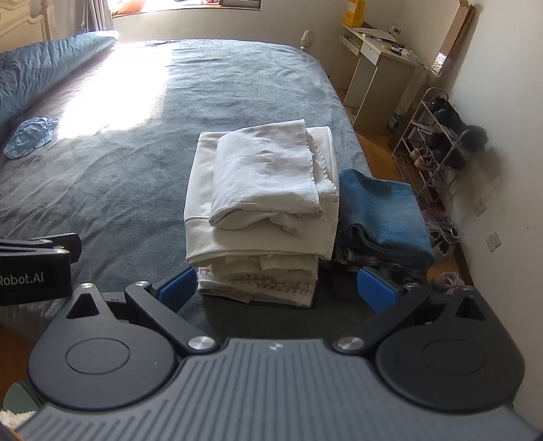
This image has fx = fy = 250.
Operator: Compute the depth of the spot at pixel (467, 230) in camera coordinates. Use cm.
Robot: 109.0 cm
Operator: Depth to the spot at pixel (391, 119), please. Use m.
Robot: 1.477 m
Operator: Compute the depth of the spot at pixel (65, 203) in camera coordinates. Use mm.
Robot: 464 mm
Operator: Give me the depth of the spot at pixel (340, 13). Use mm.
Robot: 1383 mm
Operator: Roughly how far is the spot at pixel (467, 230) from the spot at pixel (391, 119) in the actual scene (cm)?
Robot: 86.8 cm
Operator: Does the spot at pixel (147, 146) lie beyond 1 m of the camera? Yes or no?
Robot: no
